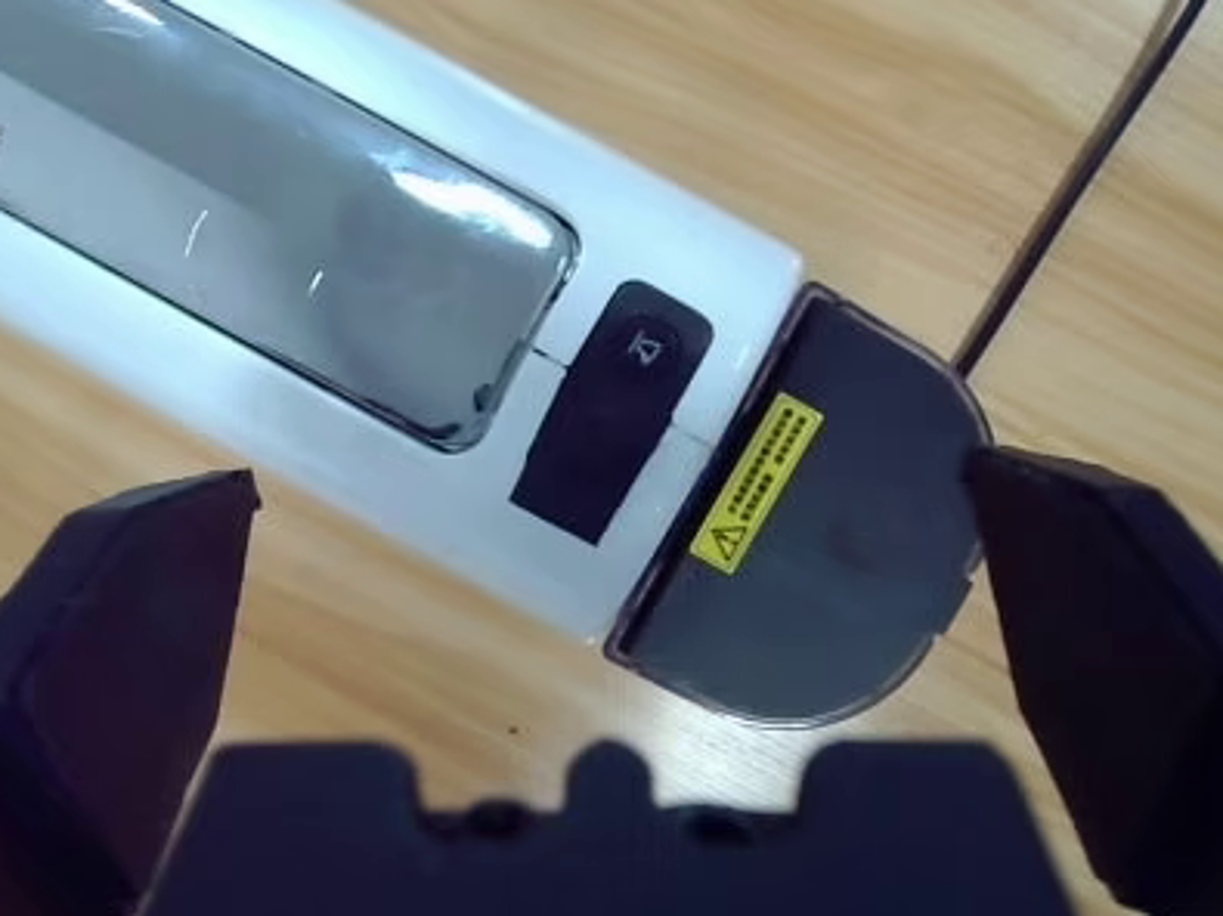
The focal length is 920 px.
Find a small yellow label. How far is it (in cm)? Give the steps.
Position in the image: (787, 428)
Edges: (710, 562), (802, 404)
Size in the image = √((802 - 710)² + (562 - 404)²) = 183 px
Real size ≈ 4.4 cm
Distance from the camera = focal length · real size / size in the image = 920 · 4.4 / 183 = 22.1 cm
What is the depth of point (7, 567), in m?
0.400
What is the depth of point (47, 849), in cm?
7.9
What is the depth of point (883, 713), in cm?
39.4
